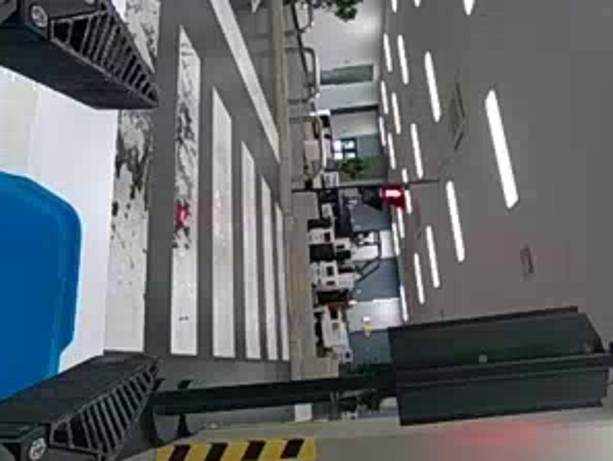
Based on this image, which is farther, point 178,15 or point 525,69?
point 525,69

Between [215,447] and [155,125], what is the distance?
5.745ft

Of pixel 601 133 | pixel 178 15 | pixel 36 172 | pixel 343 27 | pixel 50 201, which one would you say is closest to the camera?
pixel 50 201

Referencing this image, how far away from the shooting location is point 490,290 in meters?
4.766

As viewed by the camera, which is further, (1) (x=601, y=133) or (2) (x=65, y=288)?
(1) (x=601, y=133)

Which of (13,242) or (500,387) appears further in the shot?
(500,387)

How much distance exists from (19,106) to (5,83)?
0.024 m

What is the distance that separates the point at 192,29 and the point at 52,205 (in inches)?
135.33

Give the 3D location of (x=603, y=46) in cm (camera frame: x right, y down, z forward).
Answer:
(180.3, -111.7, 263.7)

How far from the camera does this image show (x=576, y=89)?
2.965 m

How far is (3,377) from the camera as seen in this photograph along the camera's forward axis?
35.5 cm

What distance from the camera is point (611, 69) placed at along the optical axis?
2.578m

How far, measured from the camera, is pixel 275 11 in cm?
666.4

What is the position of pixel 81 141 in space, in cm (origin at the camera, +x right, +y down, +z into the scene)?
(-27.5, -10.9, 55.3)

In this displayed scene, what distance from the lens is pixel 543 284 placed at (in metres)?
3.610

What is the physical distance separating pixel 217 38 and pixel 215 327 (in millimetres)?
2582

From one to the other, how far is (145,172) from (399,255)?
19.325 feet

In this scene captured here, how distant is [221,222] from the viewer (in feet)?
12.039

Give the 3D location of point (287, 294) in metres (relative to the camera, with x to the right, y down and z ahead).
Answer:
(-0.259, 0.907, 6.376)

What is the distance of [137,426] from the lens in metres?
2.038

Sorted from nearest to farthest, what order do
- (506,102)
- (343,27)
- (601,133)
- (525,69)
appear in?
(601,133) → (525,69) → (506,102) → (343,27)

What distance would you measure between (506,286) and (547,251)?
0.948m

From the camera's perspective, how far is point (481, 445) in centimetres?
202.3
